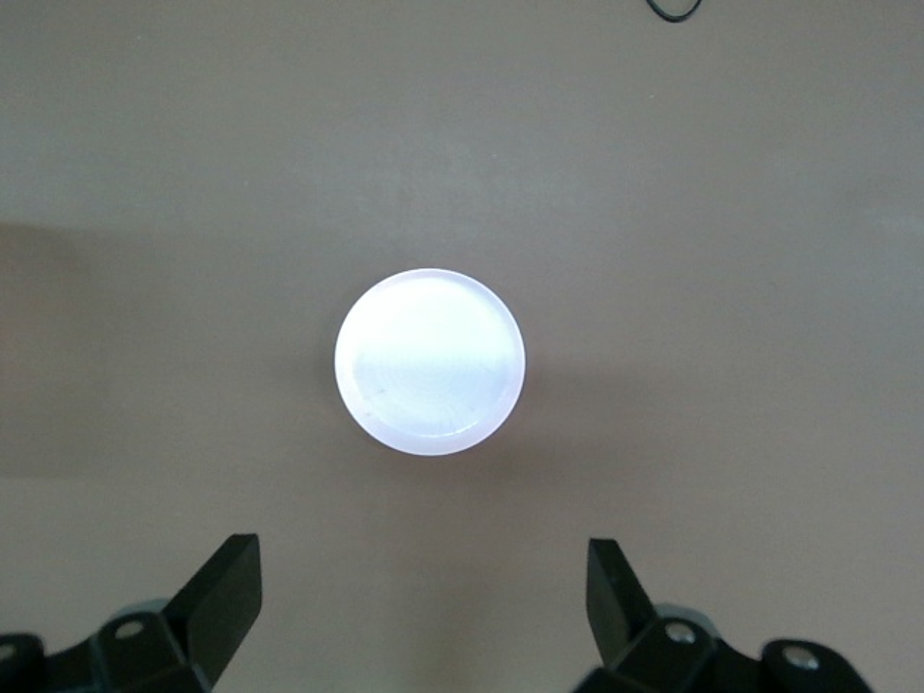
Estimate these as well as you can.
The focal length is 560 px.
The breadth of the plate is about 19 centimeters.
